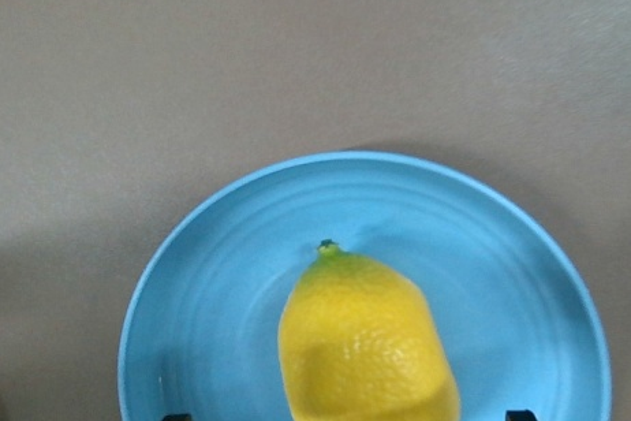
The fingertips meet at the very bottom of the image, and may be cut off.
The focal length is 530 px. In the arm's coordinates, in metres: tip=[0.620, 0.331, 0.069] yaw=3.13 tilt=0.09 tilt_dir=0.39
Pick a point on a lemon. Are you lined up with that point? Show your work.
Lemon: pixel (372, 391)
Spot straight below the gripper: (351, 418)
Gap right in the image ≈ 0.006 m
Gap up in the image ≈ 0.008 m
Image right, in the arm's axes = (cos(yaw), sin(yaw)) = (cos(3.13), sin(3.13)) = (-1.000, 0.012)
Image up, in the arm's axes = (-sin(yaw), cos(yaw)) = (-0.012, -1.000)
Move = gap right × image right + gap up × image up = 0.006 × (-1.000, 0.012) + 0.008 × (-0.012, -1.000) = (-0.006, -0.008) m
New position = tip + move = (0.620, 0.331) + (-0.006, -0.008) = (0.614, 0.323) m
Distance to move = √((-0.006)² + (-0.008)²) = 0.010 m
Lined up (within 0.02 m)? 0.010 < 0.02, so yes
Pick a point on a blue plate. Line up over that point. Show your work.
Blue plate: pixel (508, 298)
Spot straight below the gripper: (351, 418)
Gap right in the image ≈ 0.056 m
Gap up in the image ≈ 0.023 m
Image right, in the arm's axes = (cos(yaw), sin(yaw)) = (cos(3.13), sin(3.13)) = (-1.000, 0.012)
Image up, in the arm's axes = (-sin(yaw), cos(yaw)) = (-0.012, -1.000)
Move = gap right × image right + gap up × image up = 0.056 × (-1.000, 0.012) + 0.023 × (-0.012, -1.000) = (-0.056, -0.022) m
New position = tip + move = (0.620, 0.331) + (-0.056, -0.022) = (0.564, 0.309) m
Distance to move = √((-0.056)² + (-0.022)²) = 0.060 m
Lined up before the move (within 0.02 m)? 0.060 ≥ 0.02, so no
